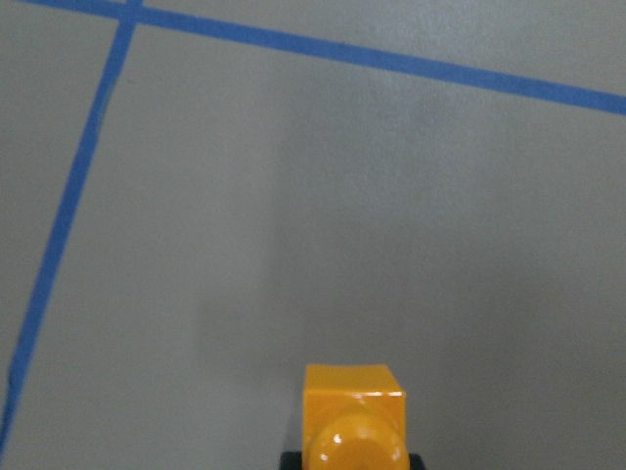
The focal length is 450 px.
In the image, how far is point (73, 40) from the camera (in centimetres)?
24.7

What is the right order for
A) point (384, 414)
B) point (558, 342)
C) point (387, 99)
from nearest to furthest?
point (384, 414)
point (558, 342)
point (387, 99)

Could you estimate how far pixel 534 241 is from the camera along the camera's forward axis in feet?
0.707

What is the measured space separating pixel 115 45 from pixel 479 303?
23.1 centimetres

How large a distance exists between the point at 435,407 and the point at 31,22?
0.293m

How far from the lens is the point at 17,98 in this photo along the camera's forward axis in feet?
0.800

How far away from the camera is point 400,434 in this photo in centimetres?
14.1

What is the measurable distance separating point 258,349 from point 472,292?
0.105m

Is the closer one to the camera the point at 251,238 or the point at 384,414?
the point at 384,414

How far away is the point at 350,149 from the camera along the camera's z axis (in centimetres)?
22.8

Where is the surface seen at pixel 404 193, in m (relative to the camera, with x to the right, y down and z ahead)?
(0.044, -0.020, 0.223)

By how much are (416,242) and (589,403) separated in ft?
0.345

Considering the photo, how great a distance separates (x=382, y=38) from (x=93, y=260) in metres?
0.187

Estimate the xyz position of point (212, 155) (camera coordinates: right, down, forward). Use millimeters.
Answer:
(-52, -40, 232)

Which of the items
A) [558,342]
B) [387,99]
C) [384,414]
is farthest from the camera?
[387,99]

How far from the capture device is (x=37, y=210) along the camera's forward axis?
23.3 centimetres

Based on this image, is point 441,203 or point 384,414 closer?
point 384,414

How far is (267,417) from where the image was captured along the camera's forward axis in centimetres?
21.0

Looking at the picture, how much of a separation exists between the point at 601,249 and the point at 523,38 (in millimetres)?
112

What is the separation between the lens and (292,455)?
156 millimetres

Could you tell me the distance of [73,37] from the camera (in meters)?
0.247

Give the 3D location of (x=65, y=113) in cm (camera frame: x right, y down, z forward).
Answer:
(-13.3, -6.4, 24.1)
